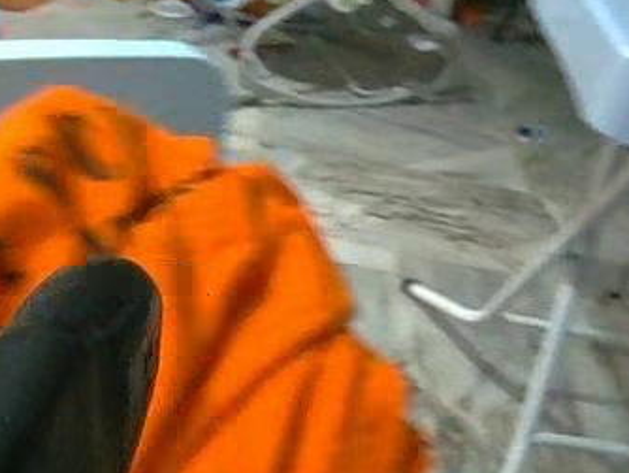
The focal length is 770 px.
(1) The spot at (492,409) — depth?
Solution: Looks like 119.3cm.
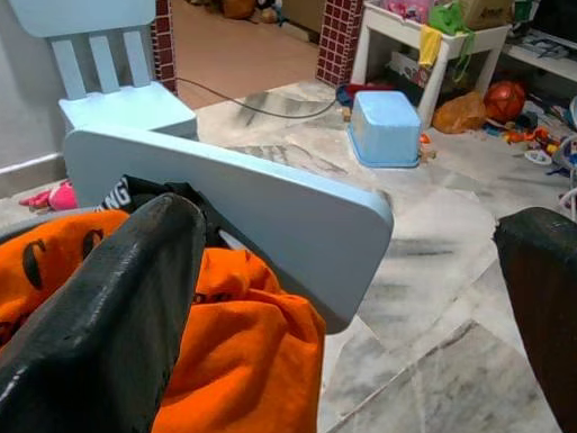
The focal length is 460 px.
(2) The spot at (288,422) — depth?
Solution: Looks like 28.8cm.
